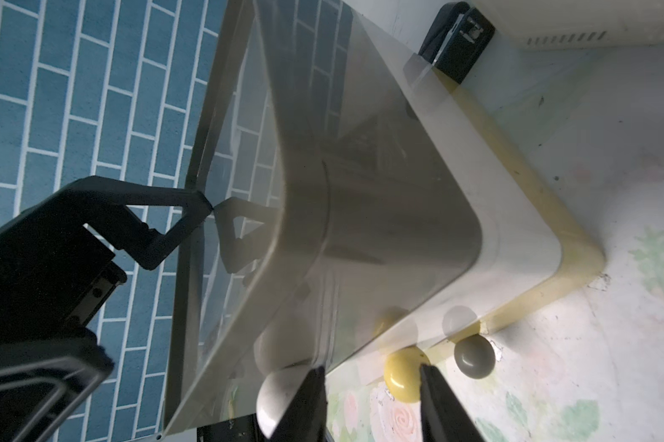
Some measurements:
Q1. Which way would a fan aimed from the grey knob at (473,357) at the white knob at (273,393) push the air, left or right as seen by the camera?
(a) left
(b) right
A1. a

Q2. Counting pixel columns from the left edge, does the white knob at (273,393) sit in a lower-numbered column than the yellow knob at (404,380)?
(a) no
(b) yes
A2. b

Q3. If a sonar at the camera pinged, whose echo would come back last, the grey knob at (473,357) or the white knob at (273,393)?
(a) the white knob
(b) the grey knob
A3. b

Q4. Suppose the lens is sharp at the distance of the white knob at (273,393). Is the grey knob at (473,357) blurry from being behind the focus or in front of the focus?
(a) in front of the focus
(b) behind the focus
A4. b

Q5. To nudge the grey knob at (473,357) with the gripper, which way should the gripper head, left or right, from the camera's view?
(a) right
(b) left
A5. a

